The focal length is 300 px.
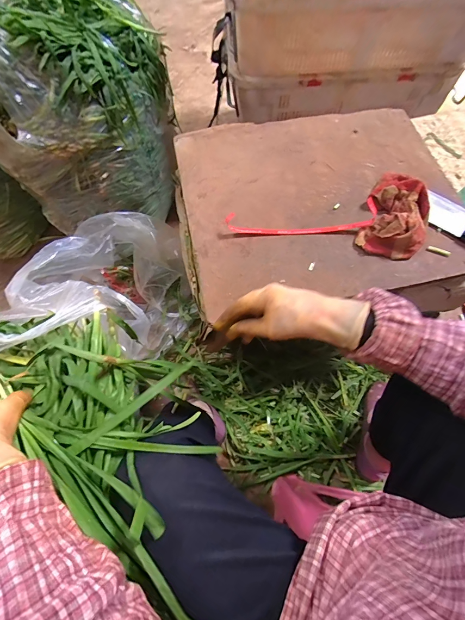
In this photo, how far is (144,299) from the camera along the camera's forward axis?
87.0cm

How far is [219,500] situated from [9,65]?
0.736 meters

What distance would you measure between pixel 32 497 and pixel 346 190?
0.663 metres

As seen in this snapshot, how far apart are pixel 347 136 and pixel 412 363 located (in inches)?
21.05

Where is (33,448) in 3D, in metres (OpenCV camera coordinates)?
(-0.239, 0.166, 0.363)

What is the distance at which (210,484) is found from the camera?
36.7cm

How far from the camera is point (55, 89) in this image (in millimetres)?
536

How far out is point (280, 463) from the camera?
73.8 centimetres

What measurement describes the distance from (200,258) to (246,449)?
0.496 metres

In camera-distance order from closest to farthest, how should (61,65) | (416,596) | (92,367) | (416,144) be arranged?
(416,596) → (92,367) → (61,65) → (416,144)

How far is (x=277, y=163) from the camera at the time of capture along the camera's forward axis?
638 mm

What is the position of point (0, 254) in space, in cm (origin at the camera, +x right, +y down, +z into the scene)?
(-71.8, -17.1, 92.9)

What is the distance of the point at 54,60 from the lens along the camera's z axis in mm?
510

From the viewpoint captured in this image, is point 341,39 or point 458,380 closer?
point 458,380

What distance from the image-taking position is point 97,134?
615 millimetres

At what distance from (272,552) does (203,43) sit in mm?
1897

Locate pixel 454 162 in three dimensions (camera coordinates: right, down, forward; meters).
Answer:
(0.463, -0.308, 0.631)

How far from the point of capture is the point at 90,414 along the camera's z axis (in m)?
0.382

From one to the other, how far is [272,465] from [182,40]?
6.105 ft

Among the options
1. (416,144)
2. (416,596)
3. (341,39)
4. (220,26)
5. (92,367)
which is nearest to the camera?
(416,596)

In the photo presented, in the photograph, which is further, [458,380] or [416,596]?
[458,380]

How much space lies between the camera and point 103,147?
646mm

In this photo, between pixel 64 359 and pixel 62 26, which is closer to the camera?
pixel 64 359
